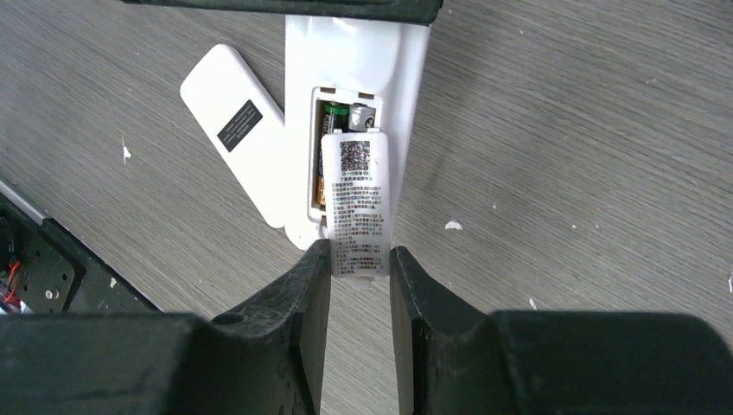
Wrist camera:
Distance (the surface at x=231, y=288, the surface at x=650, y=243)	0.28 m
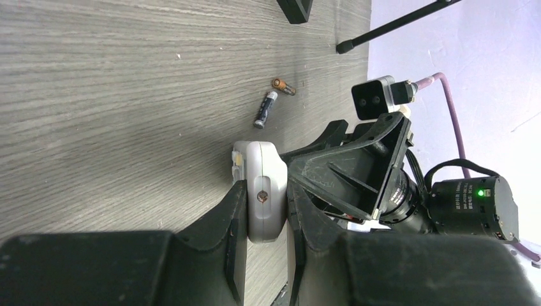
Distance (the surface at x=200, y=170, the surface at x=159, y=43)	0.09 m
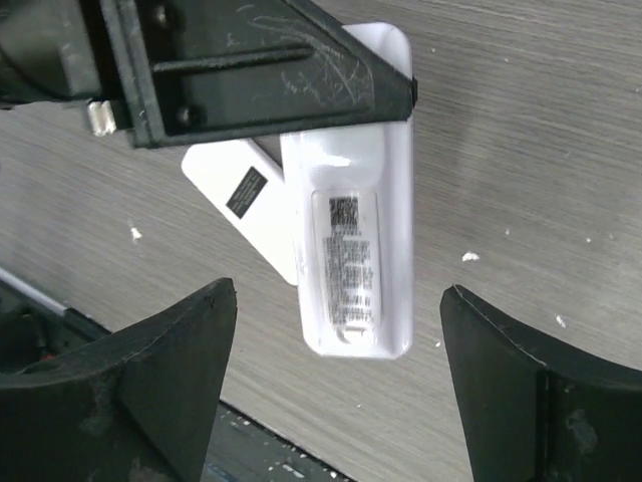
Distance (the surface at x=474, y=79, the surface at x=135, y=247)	0.30 m
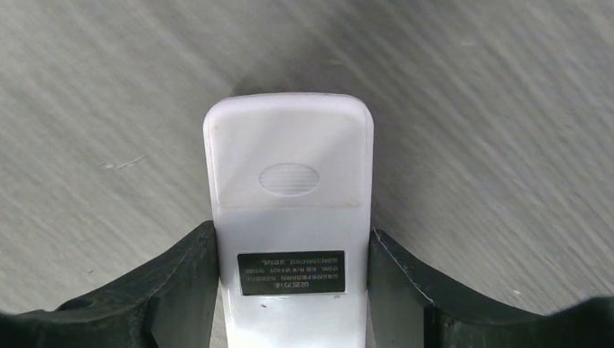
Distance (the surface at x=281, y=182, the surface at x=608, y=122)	0.11 m
